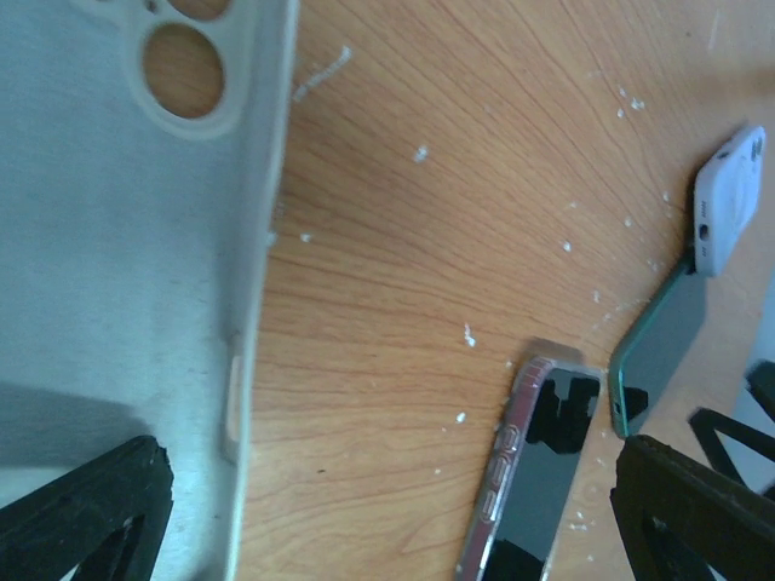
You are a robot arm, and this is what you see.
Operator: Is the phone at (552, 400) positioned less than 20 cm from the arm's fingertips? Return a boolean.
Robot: true
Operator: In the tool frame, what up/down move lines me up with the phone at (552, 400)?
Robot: 5.6 cm down
